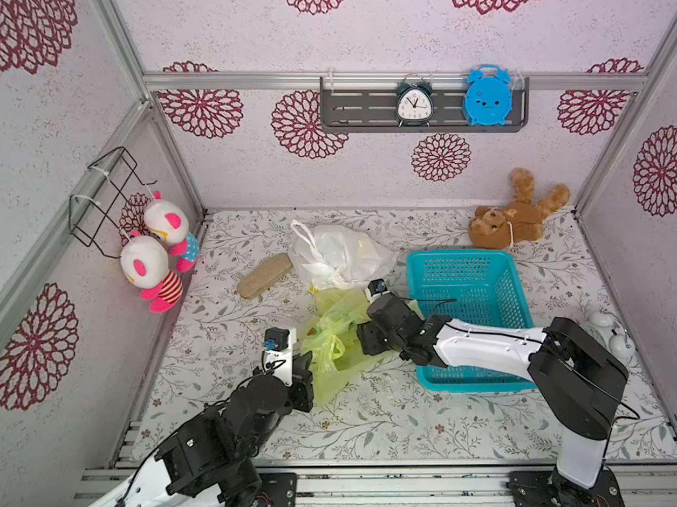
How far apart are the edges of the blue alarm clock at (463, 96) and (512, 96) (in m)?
0.11
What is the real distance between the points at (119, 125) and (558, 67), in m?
1.01
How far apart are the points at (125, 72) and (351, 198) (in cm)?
65.4
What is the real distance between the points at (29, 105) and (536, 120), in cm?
107.7
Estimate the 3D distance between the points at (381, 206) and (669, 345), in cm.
82.4
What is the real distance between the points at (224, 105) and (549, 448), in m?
1.08
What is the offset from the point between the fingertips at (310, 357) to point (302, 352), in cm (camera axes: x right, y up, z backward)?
-1.2, 1.6, 2.3
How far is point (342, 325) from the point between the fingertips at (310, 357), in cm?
8.3
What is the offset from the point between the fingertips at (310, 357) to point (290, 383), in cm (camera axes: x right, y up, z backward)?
-1.7, -1.4, 10.2
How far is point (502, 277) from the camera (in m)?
1.00
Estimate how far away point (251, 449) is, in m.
0.57
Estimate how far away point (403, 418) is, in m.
0.85
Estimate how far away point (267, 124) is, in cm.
105.5
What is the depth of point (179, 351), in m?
0.94
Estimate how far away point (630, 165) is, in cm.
105.9
